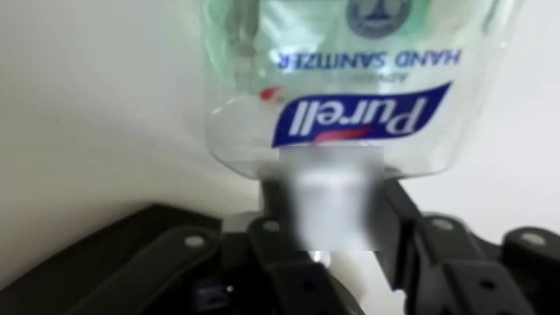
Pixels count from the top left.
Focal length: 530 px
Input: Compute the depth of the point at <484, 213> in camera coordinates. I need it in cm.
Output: About 24.6 cm.
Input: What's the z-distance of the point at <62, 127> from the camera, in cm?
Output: The point at <62, 127> sits about 18.8 cm away.
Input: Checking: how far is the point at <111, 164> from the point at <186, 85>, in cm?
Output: ~5.0 cm
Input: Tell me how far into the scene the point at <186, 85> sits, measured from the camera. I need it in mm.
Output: It's 180 mm away.
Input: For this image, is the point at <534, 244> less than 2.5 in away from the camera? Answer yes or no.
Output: No.
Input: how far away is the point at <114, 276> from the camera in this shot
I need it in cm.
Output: Roughly 10.8 cm from the viewpoint.
